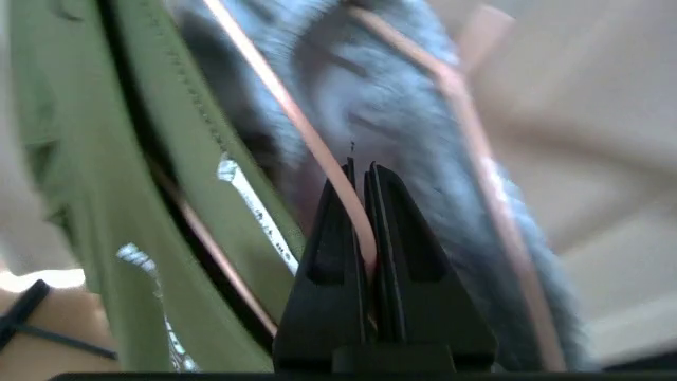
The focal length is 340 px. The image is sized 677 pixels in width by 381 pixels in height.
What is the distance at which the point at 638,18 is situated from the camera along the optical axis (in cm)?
24.0

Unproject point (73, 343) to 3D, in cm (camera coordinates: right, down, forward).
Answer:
(-65.5, 37.5, 84.3)

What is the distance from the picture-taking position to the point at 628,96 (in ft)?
0.899

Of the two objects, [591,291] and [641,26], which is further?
[591,291]

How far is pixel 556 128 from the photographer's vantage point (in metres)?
0.312

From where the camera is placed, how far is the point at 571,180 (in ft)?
1.107

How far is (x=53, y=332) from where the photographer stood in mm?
839

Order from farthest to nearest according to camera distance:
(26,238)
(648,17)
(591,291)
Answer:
1. (26,238)
2. (591,291)
3. (648,17)

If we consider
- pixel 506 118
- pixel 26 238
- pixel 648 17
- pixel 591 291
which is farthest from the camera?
pixel 26 238

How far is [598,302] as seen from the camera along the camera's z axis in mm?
499

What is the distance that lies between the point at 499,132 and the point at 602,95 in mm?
84

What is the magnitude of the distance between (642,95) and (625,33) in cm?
5.5

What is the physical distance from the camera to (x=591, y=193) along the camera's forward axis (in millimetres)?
336

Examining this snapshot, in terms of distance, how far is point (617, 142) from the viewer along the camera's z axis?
298 mm

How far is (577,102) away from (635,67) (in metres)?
0.043

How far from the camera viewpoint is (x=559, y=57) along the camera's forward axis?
27.2cm

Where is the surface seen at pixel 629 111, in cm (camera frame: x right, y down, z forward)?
(24.0, -6.6, 28.0)

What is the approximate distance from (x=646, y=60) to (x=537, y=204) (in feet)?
0.528

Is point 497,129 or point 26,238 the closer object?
point 497,129

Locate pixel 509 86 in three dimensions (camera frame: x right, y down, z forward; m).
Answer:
(0.151, -0.093, 0.302)

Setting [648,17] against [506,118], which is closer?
[648,17]

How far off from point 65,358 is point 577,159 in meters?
1.099

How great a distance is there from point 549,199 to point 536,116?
0.325 feet
